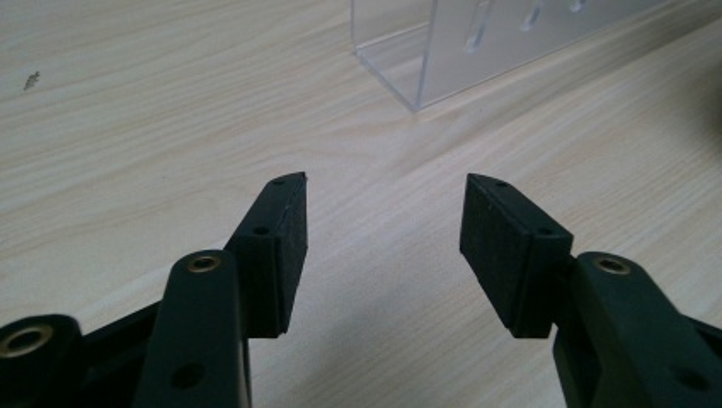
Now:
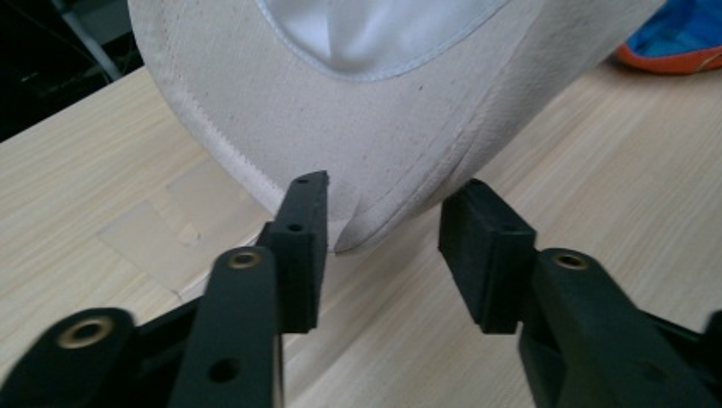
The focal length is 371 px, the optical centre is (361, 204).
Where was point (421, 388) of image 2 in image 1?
[598, 148]
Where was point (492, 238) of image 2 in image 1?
on the gripper
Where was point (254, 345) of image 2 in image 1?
on the gripper
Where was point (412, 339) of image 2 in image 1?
[587, 118]
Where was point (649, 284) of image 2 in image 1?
out of view
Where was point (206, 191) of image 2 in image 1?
out of view
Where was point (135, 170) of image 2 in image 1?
out of view
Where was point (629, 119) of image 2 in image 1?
out of view
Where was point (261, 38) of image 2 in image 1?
out of view
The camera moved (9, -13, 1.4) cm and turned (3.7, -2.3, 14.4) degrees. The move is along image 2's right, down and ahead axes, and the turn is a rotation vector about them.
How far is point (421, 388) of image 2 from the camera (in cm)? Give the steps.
In image 1: (598, 148)
Lens distortion: small
Corrected for the turn = (598, 148) rotated by (-3.7, 2.3, -14.4) degrees = (597, 111)
Disparity in y = 111 - 388 = -277 px
Pixels from centre = 111 - 204 = -93 px
Depth = (focal length * move down - pixels from centre * move ahead) / disparity = (371 * (-13) - (-93) * 1.4) / (-277) = (-4823 - (-130.2)) / (-277) = -4692.8 / (-277) = 16.9 cm
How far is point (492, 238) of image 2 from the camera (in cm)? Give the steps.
In image 1: it moves with the camera, so can't triangulate
Depth ~ 7.9 cm
